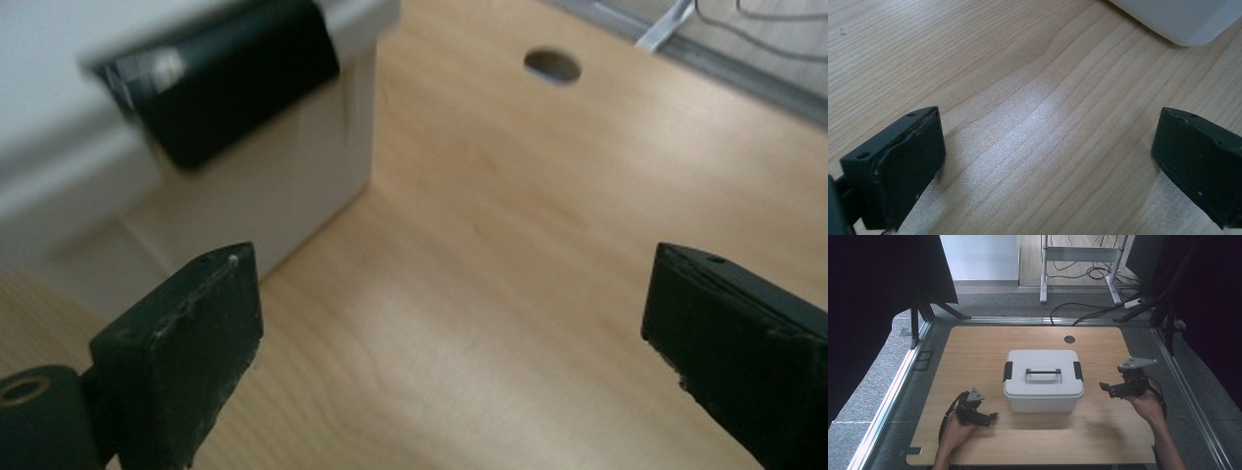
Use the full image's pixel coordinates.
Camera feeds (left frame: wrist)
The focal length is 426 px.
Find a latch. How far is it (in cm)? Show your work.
Location: (229, 81)
Edge pixels: (129, 121), (331, 38)
Apparent size = √((331 − 129)² + (121 − 38)²) = 218 px
Actual size ≈ 6.9 cm
Depth = focal length × actual size ÷ apparent size = 426 × 6.9 ÷ 218 = 13.5 cm
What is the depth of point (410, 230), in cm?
25.6
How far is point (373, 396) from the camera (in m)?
0.206
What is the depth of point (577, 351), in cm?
22.4
